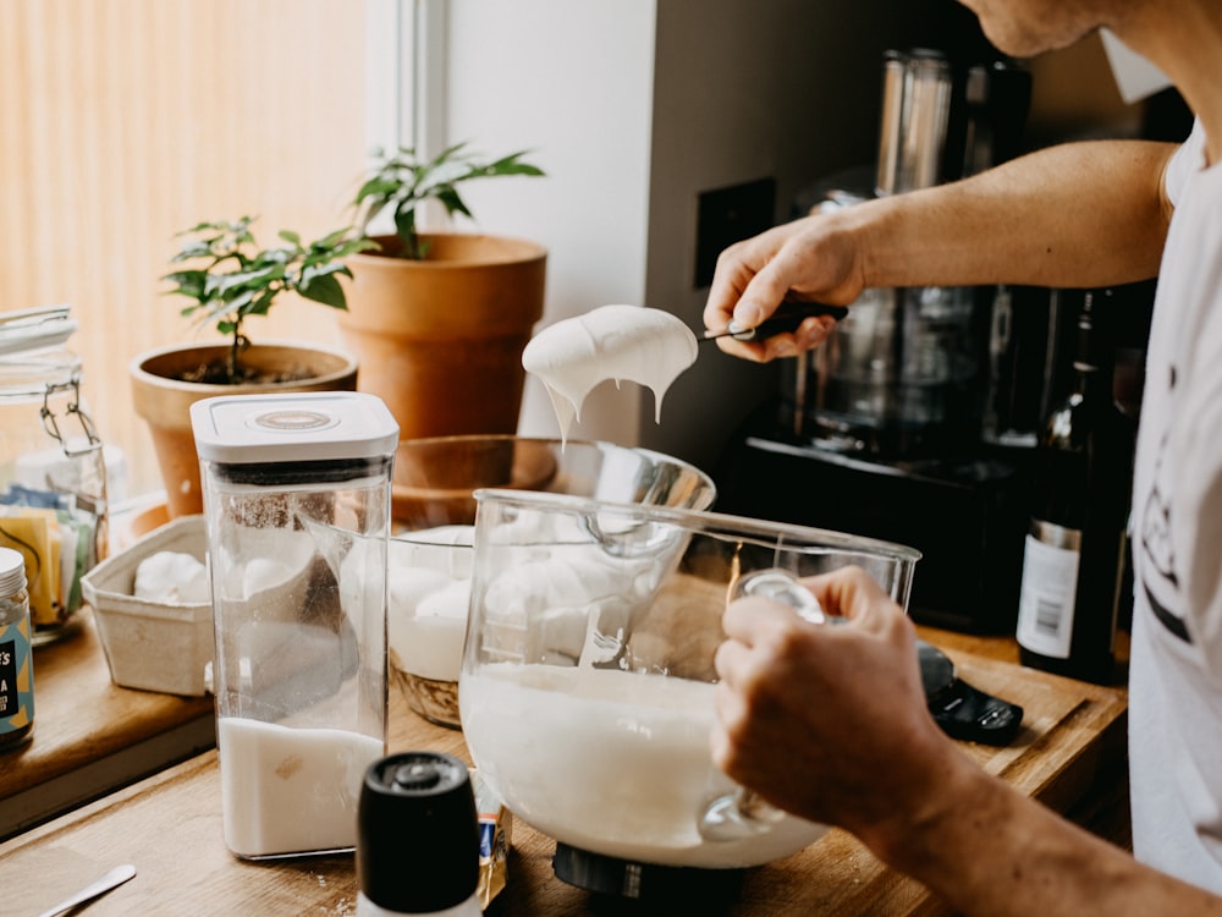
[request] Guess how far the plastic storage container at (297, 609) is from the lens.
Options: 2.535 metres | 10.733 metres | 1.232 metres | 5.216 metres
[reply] 1.232 metres
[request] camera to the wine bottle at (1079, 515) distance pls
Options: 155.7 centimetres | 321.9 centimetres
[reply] 155.7 centimetres
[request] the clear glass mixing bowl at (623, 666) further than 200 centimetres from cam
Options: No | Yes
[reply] No
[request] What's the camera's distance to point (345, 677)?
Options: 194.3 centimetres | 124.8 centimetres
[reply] 124.8 centimetres
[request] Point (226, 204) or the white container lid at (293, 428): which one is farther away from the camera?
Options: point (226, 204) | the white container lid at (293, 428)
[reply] point (226, 204)
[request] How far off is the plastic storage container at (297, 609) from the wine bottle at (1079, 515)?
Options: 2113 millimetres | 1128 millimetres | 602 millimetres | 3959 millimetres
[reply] 602 millimetres
